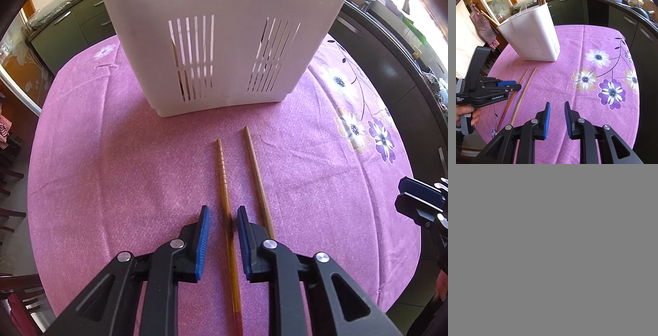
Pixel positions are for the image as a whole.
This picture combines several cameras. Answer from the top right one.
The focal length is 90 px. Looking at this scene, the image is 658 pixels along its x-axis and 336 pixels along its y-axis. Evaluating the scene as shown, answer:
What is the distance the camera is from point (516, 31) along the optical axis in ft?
0.52

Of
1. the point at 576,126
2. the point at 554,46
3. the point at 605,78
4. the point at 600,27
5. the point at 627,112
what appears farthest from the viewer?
the point at 600,27

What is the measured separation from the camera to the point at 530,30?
14.9cm

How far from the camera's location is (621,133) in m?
0.11

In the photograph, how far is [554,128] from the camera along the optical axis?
158 mm

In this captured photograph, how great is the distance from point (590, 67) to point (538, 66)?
149mm

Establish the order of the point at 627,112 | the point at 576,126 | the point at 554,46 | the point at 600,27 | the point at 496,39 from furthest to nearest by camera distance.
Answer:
the point at 496,39 > the point at 600,27 > the point at 554,46 > the point at 627,112 > the point at 576,126

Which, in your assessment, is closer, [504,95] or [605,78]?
[504,95]

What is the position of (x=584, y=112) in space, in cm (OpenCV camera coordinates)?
(5.7, 6.2, 15.9)

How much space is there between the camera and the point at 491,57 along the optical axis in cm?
176.5

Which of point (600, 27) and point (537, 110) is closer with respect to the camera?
point (537, 110)

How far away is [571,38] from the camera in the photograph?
0.916 feet

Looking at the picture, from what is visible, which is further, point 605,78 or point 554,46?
point 554,46

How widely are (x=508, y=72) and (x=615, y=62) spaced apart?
357 millimetres

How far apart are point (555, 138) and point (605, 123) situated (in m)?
0.11

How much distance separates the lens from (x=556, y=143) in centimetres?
14.0

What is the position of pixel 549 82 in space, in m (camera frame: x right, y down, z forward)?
(-0.020, 0.001, 0.213)

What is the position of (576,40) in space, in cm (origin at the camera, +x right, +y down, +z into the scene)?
(6.9, -14.8, 26.9)

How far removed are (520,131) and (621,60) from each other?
0.28 m

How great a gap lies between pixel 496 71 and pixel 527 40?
0.784 feet

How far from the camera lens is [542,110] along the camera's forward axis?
183mm

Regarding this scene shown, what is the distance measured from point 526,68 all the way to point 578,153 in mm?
275

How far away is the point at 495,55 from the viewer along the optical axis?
1850 mm
